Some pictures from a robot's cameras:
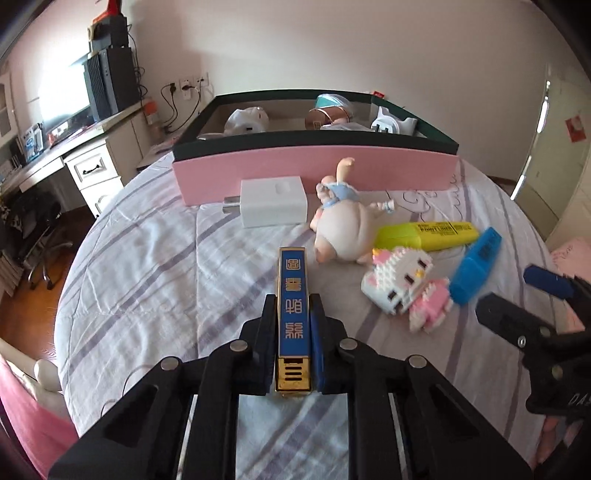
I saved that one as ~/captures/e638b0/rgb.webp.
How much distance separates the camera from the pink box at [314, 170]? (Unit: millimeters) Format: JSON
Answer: {"result_mm": 186}
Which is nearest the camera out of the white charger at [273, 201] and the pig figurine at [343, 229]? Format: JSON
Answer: {"result": "pig figurine"}
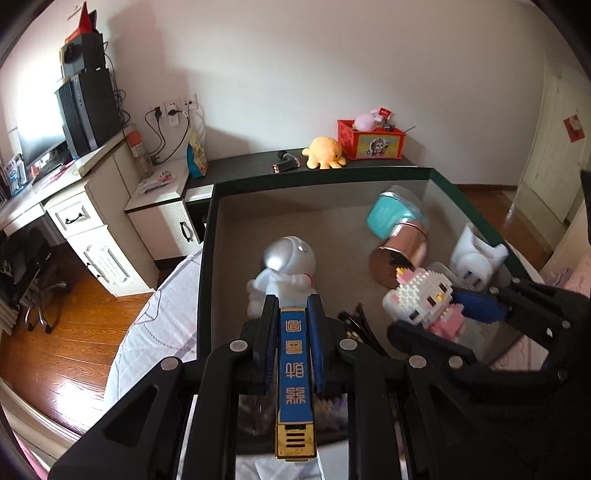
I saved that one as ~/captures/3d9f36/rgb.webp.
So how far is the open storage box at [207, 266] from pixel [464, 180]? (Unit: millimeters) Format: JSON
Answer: {"result_mm": 2295}
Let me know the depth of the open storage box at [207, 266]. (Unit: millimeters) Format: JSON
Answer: {"result_mm": 161}
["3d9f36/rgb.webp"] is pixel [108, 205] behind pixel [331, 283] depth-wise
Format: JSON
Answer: {"result": true}
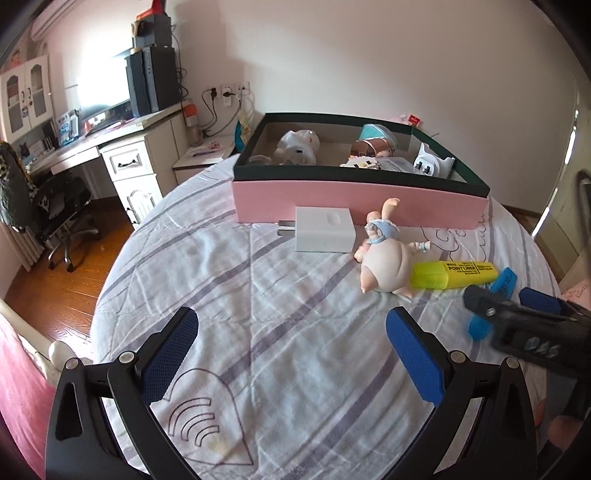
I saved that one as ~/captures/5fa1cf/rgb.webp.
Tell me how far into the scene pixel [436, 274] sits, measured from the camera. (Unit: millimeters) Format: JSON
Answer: {"result_mm": 156}
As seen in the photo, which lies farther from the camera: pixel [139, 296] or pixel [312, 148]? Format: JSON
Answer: {"result": "pixel [312, 148]"}
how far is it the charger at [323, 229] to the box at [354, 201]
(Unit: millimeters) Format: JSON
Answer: {"result_mm": 46}
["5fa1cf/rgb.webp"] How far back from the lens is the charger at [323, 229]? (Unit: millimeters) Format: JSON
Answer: {"result_mm": 183}
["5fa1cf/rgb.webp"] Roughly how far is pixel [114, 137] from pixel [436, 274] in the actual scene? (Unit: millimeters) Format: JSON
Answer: {"result_mm": 1195}
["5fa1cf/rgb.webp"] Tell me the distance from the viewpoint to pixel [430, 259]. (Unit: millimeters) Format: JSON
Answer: {"result_mm": 182}
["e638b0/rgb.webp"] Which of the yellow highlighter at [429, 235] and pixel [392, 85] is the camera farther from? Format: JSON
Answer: {"result": "pixel [392, 85]"}
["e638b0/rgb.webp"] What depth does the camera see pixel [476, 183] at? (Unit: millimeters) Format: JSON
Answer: {"result_mm": 230}
